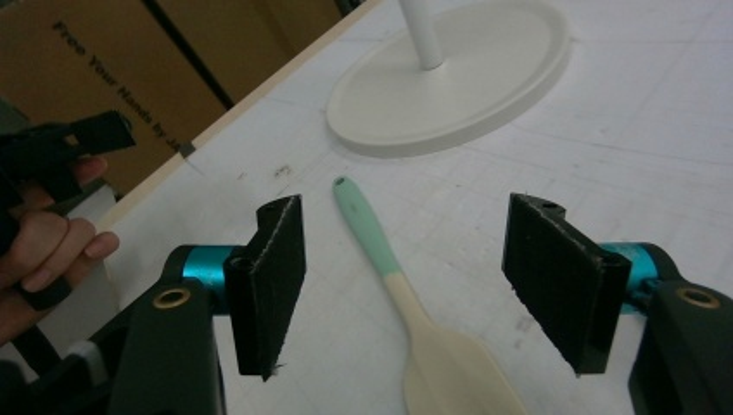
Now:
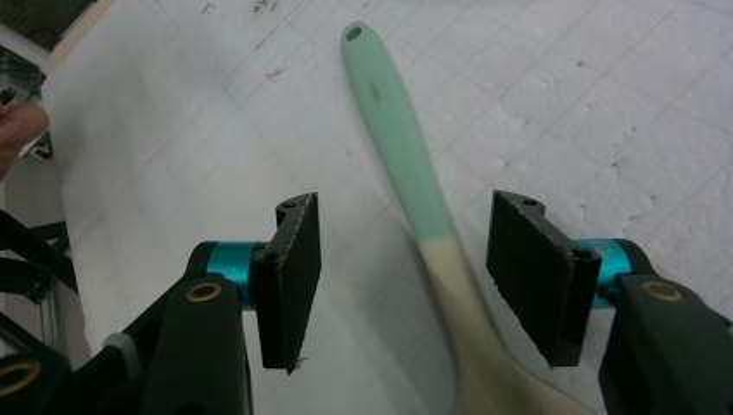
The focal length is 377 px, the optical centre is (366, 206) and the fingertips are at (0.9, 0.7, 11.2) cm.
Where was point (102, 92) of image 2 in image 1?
[156, 236]
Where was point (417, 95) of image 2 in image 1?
[378, 209]
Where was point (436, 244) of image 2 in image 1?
[392, 277]
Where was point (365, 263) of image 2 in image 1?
[352, 298]
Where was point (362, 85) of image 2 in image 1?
[345, 205]
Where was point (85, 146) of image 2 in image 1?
[138, 275]
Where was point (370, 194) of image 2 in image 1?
[354, 262]
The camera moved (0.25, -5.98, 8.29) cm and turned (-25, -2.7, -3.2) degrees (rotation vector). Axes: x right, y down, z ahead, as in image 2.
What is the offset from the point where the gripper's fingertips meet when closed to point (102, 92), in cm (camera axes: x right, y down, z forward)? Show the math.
Match in image 1: (156, 236)
Lens distortion: small
With the camera's turn undone = (156, 236) rotated by (25, 2.7, 3.2) degrees = (169, 55)
Disparity in x = 169 - 102 = 67 px
Pixels from centre = 169 - 366 = -197 px
Depth = (focal length * move right - pixels from centre * move ahead) / disparity = (377 * 0.25 - (-197) * 8.29) / 67 = (94.25 - (-1633.13)) / 67 = 1727.38 / 67 = 25.8 cm
Right of the camera: about -18.3 cm
Down from the camera: about -7.9 cm
From the fingertips = (right, down, depth) - fingertips = (-18.3, -7.9, 25.8) - (0.9, 0.7, 11.2) = (-19.2, -8.6, 14.6) cm
Would closing now pinch that exact spot? no
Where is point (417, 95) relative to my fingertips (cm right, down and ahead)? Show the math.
Match in image 1: (378, 209)
Lens distortion: small
With the camera's turn undone = (378, 209) rotated by (25, 2.7, 3.2) degrees = (403, 35)
Disparity in y = 35 - 95 = -60 px
Pixels from centre = 35 - 206 = -171 px
Depth = (focal length * move down - pixels from centre * move ahead) / disparity = (377 * (-5.98) - (-171) * 8.29) / (-60) = (-2254.46 - (-1417.59)) / (-60) = -836.87 / (-60) = 13.9 cm
Right of the camera = (x - centre x) * depth / focal length = (417 - 366) * 13.9 / 377 = 1.9 cm
Down from the camera = (y - centre y) * depth / focal length = (95 - 206) * 13.9 / 377 = -4.1 cm
From the fingertips = (right, down, depth) - fingertips = (1.9, -4.1, 13.9) - (0.9, 0.7, 11.2) = (1.0, -4.8, 2.7) cm
Would closing now pinch that exact spot? no
